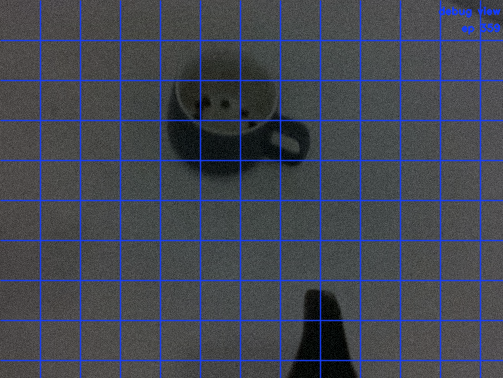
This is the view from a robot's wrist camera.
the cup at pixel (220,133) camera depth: 15 inches
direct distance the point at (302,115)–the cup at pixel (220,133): 5 inches
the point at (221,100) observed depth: 18 inches
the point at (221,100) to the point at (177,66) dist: 3 inches
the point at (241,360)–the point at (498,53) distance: 17 inches
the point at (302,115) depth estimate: 19 inches
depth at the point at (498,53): 22 inches
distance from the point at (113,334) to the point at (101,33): 11 inches
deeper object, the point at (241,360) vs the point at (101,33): The point at (101,33)
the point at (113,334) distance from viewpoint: 15 inches
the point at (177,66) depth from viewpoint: 19 inches
